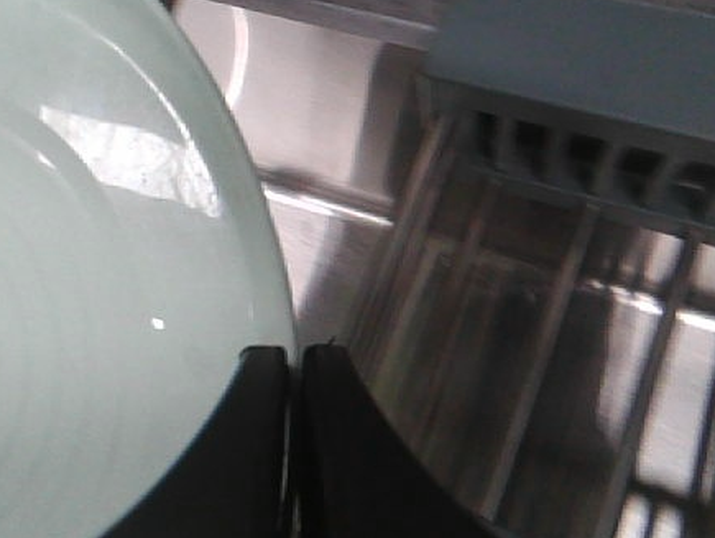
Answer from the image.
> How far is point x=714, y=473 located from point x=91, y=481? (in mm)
Around 197mm.
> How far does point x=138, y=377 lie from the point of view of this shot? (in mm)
Its depth is about 152mm.
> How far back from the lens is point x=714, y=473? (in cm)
The camera is 26.6cm from point x=714, y=473.
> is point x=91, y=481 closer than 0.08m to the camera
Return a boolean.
False
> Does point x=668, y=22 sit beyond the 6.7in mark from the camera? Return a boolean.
True
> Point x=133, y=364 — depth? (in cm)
I'd estimate 15.3cm.
